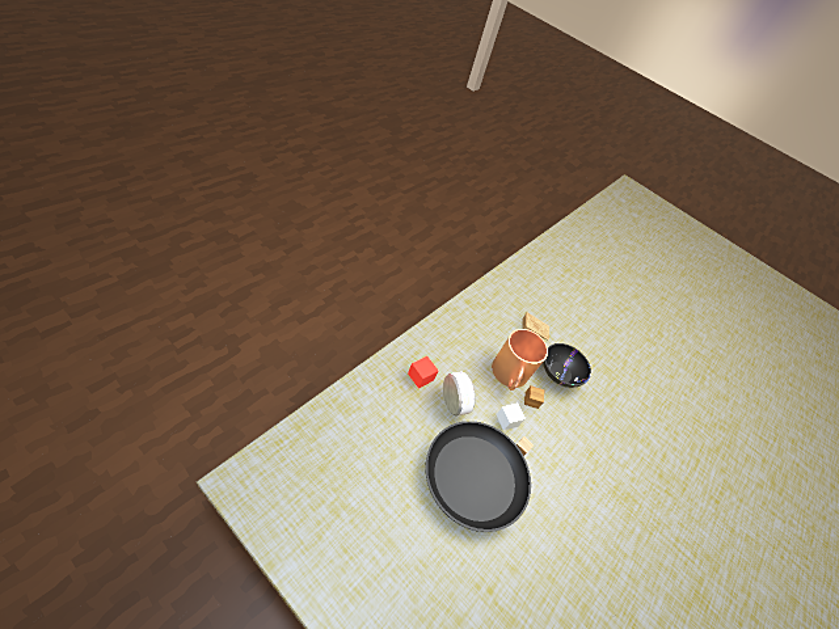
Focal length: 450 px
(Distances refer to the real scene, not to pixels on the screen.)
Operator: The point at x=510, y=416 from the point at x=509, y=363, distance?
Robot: ~110mm
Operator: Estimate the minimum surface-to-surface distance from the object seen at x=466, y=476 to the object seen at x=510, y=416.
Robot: ~22mm
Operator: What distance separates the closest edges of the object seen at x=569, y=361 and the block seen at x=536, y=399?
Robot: ~38mm
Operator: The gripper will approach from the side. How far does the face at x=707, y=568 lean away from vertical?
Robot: ~90°
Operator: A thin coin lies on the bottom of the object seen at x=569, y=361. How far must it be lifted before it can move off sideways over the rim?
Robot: ~38mm
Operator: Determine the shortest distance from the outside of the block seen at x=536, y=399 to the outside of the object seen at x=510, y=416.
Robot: ~38mm
